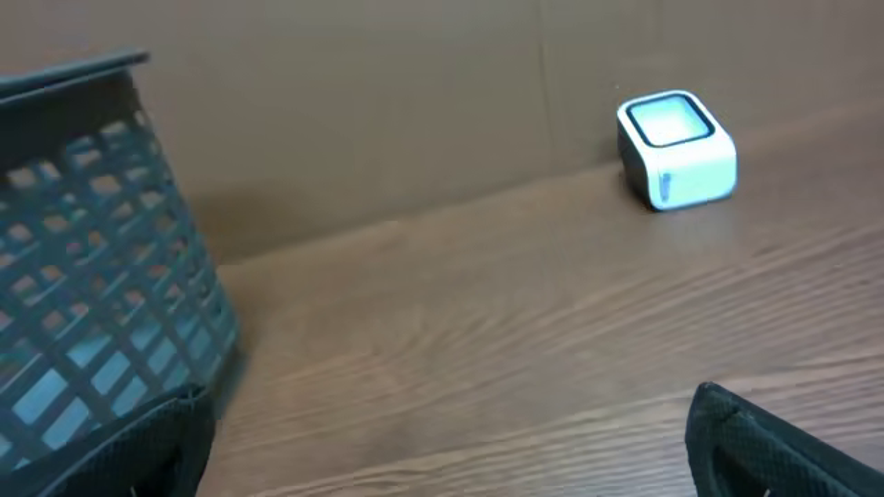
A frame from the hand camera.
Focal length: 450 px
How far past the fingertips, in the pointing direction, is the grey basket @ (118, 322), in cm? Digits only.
15.7
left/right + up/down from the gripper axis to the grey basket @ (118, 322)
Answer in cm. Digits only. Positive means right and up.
[-20.4, -9.0]
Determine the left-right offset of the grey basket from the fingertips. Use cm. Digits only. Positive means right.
-20.4
